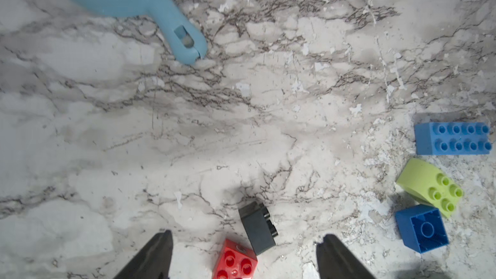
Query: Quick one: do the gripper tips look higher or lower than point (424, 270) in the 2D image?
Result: Higher
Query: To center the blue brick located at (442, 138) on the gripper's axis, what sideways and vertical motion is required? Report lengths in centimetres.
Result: Right 20.9 cm; down 2.8 cm
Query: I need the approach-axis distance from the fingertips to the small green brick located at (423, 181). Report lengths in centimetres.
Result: 10.5 cm
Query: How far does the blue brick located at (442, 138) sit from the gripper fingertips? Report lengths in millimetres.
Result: 247 mm
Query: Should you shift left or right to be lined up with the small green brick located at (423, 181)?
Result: Right
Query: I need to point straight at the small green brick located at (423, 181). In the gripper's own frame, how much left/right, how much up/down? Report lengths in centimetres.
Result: Right 18.3 cm; down 6.1 cm
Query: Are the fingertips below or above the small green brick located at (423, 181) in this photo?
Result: Below
